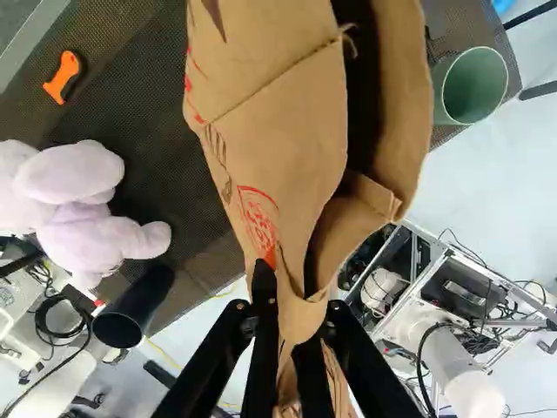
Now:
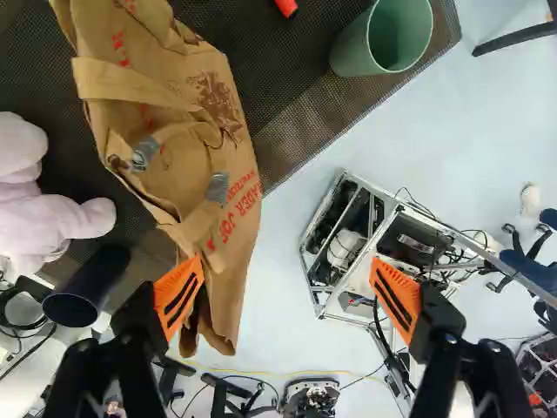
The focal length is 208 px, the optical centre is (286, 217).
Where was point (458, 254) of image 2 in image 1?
[511, 308]
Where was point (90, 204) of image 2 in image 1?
[150, 227]
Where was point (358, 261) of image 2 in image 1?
[399, 306]
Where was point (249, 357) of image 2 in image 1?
hidden
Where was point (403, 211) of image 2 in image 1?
[453, 256]
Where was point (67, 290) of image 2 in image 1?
[119, 310]
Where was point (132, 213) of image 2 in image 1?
[184, 238]
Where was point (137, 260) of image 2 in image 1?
[180, 282]
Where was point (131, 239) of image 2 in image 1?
[179, 261]
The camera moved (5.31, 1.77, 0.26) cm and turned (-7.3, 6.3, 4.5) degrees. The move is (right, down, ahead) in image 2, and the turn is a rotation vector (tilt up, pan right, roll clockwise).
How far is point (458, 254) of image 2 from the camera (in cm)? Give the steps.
Same point in image 1: (511, 308)
Lens distortion: too large to triangulate
Depth by eye ≈ 88.3 cm
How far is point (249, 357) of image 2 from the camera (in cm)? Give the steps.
Same point in image 1: hidden, so can't triangulate
Depth by eye ≈ 180.9 cm
